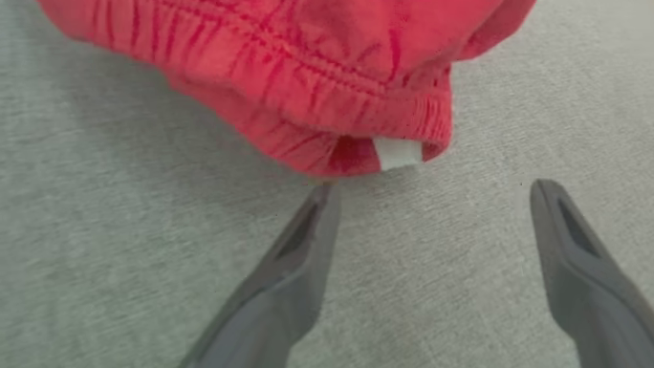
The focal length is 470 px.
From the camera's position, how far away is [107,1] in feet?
0.37

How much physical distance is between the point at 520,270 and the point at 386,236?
2.20 inches

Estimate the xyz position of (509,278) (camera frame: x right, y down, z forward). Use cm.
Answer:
(6.8, 3.6, 16.4)

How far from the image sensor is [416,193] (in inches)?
6.83

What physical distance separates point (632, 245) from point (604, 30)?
216 millimetres

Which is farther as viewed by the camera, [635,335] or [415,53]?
[415,53]

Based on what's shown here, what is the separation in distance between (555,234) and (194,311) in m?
0.10

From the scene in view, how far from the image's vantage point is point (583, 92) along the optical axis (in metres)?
0.26

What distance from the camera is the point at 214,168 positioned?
0.515 ft

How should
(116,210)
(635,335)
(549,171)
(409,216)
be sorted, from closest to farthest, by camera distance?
1. (635,335)
2. (116,210)
3. (409,216)
4. (549,171)

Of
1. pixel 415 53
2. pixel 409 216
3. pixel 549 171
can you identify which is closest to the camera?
pixel 415 53

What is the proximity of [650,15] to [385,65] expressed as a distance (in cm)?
44.8

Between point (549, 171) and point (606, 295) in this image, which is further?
point (549, 171)

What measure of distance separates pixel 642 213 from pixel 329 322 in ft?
0.58

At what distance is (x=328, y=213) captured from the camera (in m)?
0.10

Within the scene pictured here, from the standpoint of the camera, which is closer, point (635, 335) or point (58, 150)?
point (635, 335)

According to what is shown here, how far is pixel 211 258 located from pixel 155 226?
0.02 metres

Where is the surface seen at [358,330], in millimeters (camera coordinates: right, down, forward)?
(9, 44, 139)

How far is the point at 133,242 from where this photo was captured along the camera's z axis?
0.14 meters

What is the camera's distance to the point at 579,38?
30.1 cm

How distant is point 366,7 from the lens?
0.332 feet

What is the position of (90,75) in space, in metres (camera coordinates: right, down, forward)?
(-0.074, -0.035, 0.165)

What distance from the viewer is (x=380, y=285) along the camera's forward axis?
149mm
